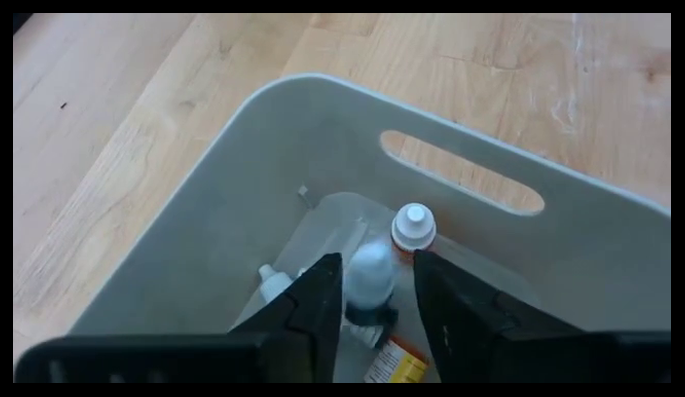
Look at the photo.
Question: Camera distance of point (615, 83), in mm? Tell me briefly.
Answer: The z-distance from the camera to point (615, 83) is 182 mm.

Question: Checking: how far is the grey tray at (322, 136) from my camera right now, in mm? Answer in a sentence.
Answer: The distance between the camera and the grey tray at (322, 136) comes out to 132 mm.

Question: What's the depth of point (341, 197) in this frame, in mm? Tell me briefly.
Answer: Measured from the camera, point (341, 197) is 175 mm away.

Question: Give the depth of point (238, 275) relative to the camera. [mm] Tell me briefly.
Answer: Point (238, 275) sits 149 mm from the camera.

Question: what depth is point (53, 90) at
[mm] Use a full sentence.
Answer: From where the picture was taken, point (53, 90) is about 251 mm away.

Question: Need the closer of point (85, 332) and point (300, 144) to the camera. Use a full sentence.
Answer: Between point (85, 332) and point (300, 144), the one that comes first in depth is point (85, 332).

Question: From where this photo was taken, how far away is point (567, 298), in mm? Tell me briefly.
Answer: Point (567, 298) is at a depth of 129 mm.

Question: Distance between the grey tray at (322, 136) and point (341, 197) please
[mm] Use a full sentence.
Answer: In the real scene, the grey tray at (322, 136) and point (341, 197) are separated by 50 mm, point to point.

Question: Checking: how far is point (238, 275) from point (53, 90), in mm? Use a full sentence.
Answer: The actual distance between point (238, 275) and point (53, 90) is close to 233 mm.

